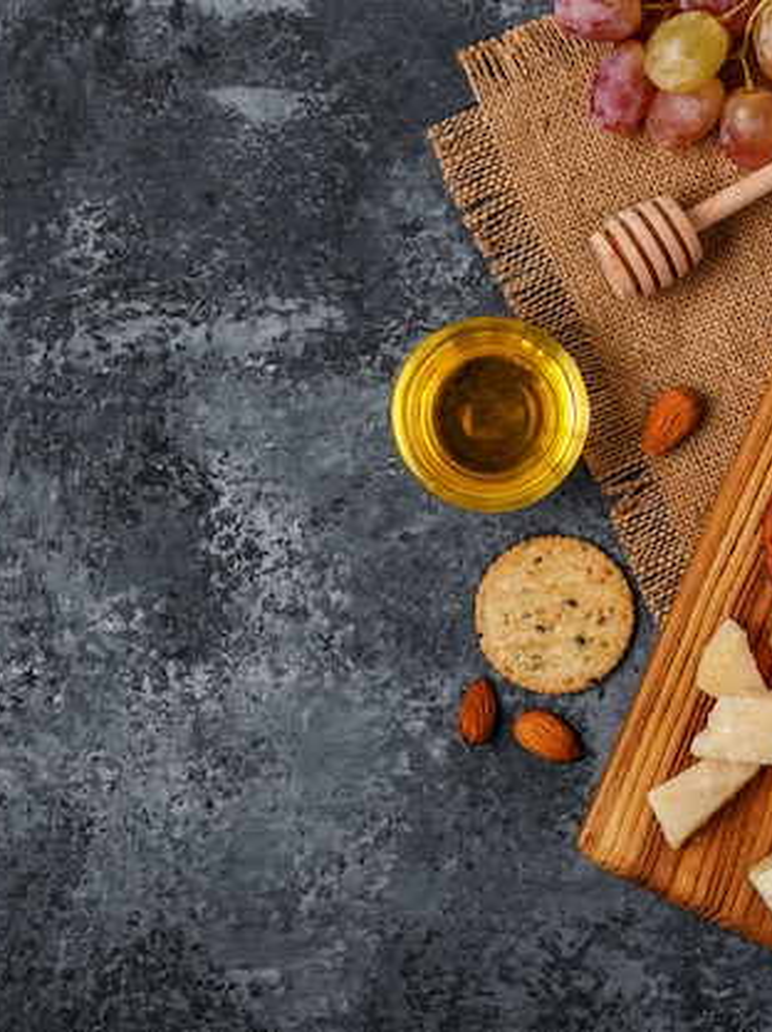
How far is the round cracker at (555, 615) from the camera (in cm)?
76.7
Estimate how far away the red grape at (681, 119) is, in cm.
74.5
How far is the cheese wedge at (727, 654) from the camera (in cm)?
71.6
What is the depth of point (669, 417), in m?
0.756
